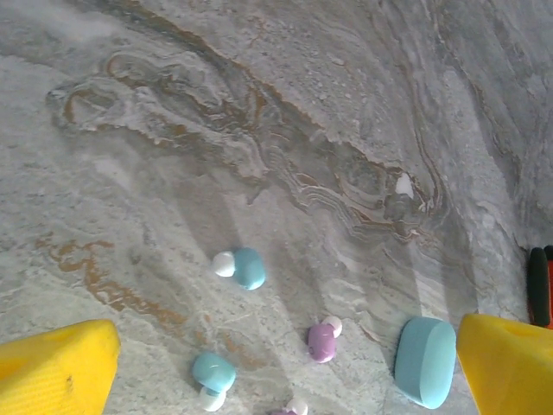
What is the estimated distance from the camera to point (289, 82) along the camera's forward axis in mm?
202

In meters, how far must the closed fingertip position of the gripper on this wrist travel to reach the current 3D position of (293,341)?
0.112

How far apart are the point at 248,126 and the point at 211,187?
0.132ft

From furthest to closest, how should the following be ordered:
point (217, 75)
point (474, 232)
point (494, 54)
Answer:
point (494, 54) → point (474, 232) → point (217, 75)

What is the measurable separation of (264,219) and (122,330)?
87mm

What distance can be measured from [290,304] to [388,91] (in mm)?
170

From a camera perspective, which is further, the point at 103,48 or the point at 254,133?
the point at 254,133

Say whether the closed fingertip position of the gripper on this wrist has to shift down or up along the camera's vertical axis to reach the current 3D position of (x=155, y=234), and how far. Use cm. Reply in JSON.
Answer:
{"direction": "up", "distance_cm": 2.3}

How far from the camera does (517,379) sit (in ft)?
0.233

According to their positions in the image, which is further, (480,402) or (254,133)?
(254,133)

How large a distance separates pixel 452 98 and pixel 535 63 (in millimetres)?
204

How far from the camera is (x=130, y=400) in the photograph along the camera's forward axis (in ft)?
0.484

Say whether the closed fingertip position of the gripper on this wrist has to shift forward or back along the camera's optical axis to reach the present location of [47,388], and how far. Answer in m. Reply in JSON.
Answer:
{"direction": "back", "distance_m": 0.025}

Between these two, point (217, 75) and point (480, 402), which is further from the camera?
point (217, 75)

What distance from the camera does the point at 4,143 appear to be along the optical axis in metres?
0.127

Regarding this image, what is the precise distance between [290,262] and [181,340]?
0.072 meters

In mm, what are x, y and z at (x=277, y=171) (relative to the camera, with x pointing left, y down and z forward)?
(2, -21, 195)

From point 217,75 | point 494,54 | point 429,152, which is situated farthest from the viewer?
point 494,54

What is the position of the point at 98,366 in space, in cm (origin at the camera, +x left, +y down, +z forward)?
(4.6, 4.0, 8.5)

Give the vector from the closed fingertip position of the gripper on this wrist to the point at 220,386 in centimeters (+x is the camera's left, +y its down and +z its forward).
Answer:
(2.9, 4.8, 6.4)

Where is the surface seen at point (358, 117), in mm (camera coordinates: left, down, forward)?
(-53, -62, 233)

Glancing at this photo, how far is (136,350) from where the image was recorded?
0.491 feet

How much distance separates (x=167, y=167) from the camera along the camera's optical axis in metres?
0.160

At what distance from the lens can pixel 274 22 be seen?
0.197m

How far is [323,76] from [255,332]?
160 mm

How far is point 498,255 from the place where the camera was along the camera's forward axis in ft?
1.107

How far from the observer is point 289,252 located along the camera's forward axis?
0.647ft
